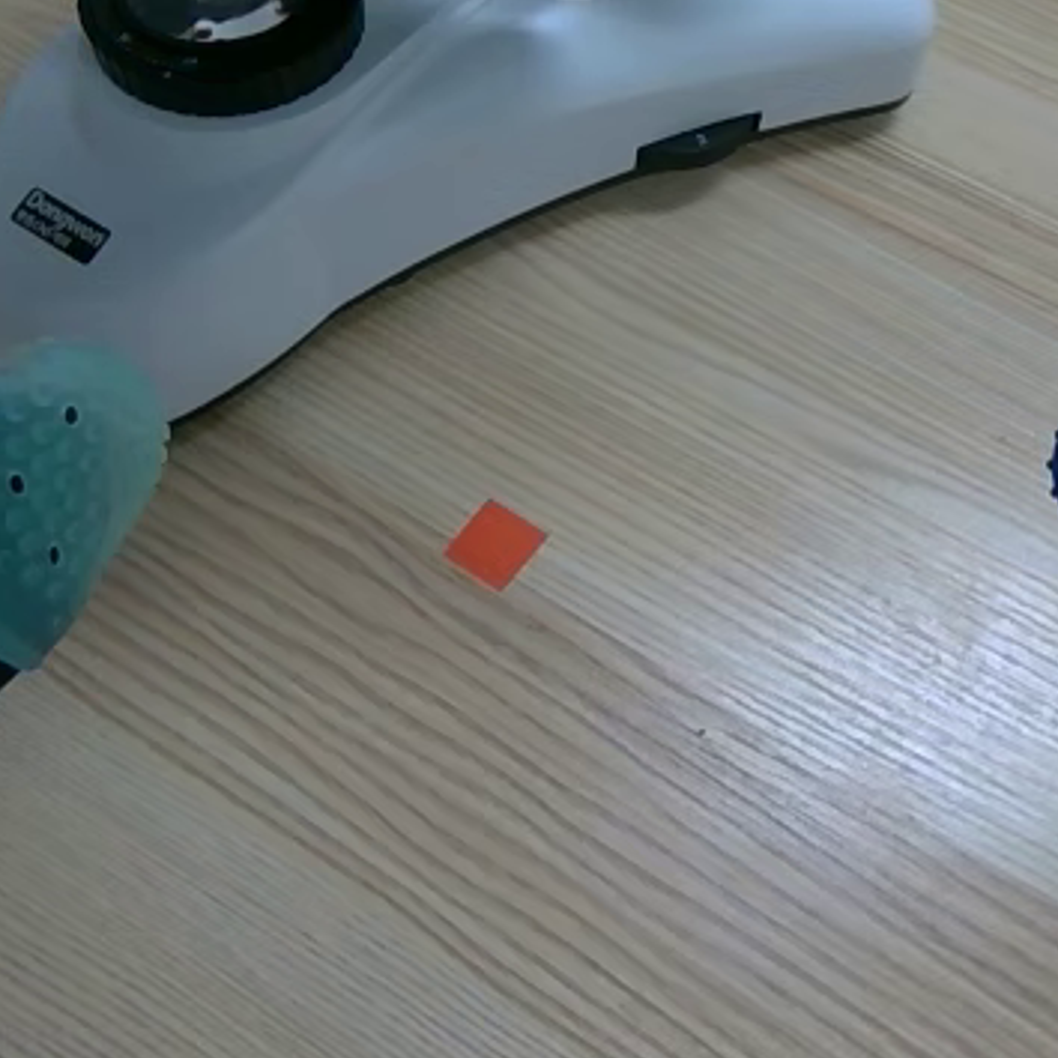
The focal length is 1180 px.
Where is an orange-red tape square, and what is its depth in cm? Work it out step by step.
Pixel: (500, 545)
Edge pixels: (473, 576), (516, 512)
Apparent size = sqrt((516 - 473)^2 + (576 - 512)^2) = 77 px
Actual size ≈ 2.0 cm
Depth = focal length * actual size / apparent size = 1180 * 2.0 / 77 = 30.6 cm
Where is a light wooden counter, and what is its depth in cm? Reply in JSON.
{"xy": [916, 736], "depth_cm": 28.9}
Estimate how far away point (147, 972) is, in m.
0.24
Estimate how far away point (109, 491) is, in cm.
10.6
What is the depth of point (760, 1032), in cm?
25.1
